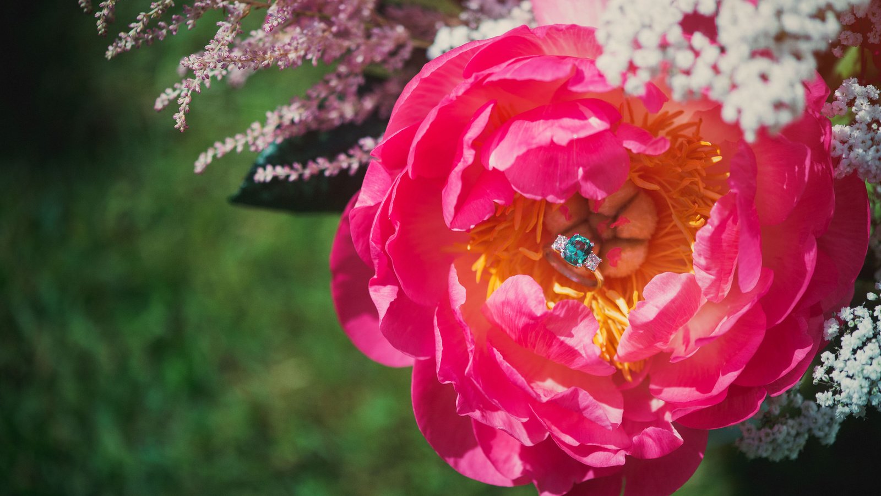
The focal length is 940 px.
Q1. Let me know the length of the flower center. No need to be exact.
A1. approximately 75 mm

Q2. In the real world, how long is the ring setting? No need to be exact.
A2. approximately 14 mm

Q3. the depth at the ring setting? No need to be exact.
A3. approximately 256 mm

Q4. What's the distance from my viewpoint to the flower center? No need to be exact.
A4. approximately 272 mm

